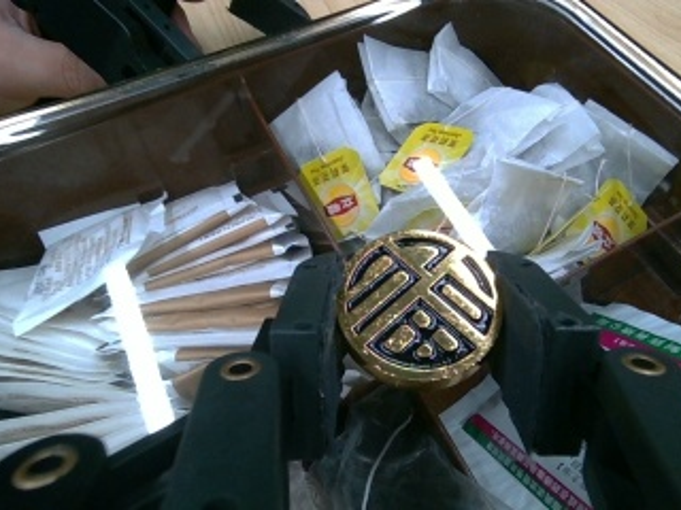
What is the depth value of the gold medallion knob at column 418, row 309? Give it in inches. Just the number. Answer: 3.4
How much deeper does the surface at column 462, row 86 sit in the image than the surface at column 558, row 440? Give it in inches. Just the number. Answer: 4.5
I'd like the distance from the camera to the tray at column 139, row 100. Give it in inches. Just the number. Answer: 6.6
Tell me: the surface at column 386, row 336 or the surface at column 603, row 47, which is nearer the camera? Answer: surface at column 386, row 336
